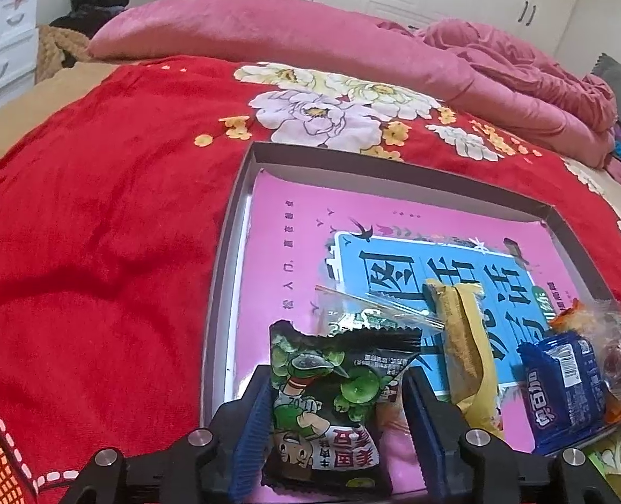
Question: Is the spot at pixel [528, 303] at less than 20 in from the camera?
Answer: yep

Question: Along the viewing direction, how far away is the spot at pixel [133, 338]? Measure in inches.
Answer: 6 in

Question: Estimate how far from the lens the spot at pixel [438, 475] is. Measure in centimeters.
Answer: 6 cm

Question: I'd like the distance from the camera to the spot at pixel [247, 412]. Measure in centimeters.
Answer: 9 cm

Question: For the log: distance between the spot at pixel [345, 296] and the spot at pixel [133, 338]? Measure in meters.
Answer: 0.12 m

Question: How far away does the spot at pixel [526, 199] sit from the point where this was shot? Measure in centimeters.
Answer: 28 cm

